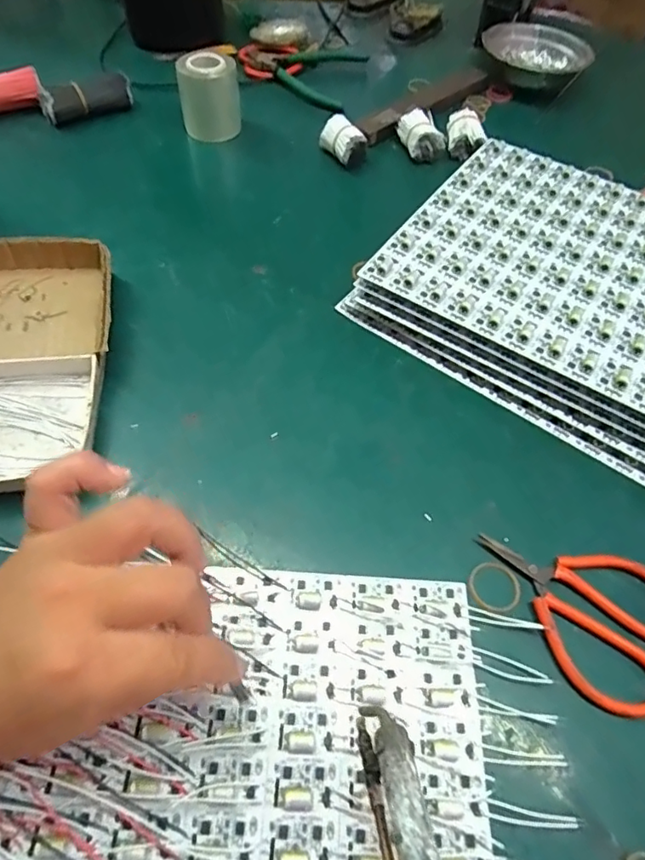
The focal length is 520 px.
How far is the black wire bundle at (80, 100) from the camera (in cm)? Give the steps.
Opposite edges: (41, 110), (130, 88)
Real span ≈ 9.9 cm
Apparent span = √((130 - 41)² + (110 - 88)²) = 92 px
Distance = focal length · real span / apparent span = 520 · 9.9 / 92 = 56.0 cm
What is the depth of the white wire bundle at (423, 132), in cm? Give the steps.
Opposite edges: (406, 113), (435, 160)
Real span ≈ 5.7 cm
Apparent span = √((435 - 406)² + (160 - 113)²) = 55 px
Distance = focal length · real span / apparent span = 520 · 5.7 / 55 = 53.9 cm
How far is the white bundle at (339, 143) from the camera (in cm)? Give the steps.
Opposite edges: (326, 121), (363, 156)
Real span ≈ 5.1 cm
Apparent span = √((363 - 326)² + (156 - 121)²) = 51 px
Distance = focal length · real span / apparent span = 520 · 5.1 / 51 = 52.0 cm
